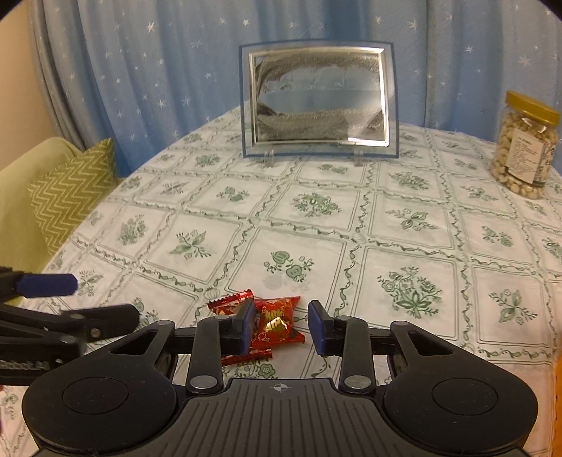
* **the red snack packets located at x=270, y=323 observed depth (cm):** 16
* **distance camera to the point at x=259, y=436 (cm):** 4
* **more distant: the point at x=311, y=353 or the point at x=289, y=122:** point at x=289, y=122
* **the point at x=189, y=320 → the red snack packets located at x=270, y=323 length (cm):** 7
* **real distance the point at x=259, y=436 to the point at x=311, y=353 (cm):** 12
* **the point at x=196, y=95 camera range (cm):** 65
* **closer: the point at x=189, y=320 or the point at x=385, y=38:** point at x=189, y=320
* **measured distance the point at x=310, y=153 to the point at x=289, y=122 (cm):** 5
